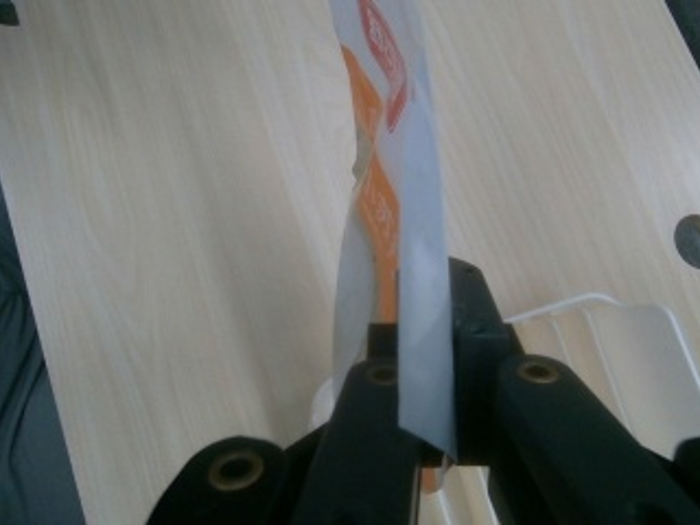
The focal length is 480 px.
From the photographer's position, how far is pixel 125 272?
35.2cm

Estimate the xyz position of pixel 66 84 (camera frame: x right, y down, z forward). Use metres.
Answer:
(-0.213, -0.135, 0.377)

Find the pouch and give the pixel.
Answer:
(392, 184)

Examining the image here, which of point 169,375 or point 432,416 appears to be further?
point 169,375

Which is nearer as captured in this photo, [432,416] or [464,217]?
[432,416]

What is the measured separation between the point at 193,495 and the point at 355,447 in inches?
0.75

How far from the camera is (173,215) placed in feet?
1.191

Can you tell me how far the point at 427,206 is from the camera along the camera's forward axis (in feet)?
0.261

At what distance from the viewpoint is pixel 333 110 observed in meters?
0.387

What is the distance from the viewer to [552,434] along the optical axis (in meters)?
0.058

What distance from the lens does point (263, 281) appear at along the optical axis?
357 mm

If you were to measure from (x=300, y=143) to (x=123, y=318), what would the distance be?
182 mm

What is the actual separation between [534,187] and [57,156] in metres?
0.369

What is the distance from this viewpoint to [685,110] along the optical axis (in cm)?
41.0

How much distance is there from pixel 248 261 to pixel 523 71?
287 mm

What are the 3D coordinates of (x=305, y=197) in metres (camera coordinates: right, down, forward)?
(-0.034, -0.050, 0.371)

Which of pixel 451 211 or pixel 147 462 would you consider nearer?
pixel 147 462

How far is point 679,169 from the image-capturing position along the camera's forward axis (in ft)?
1.306
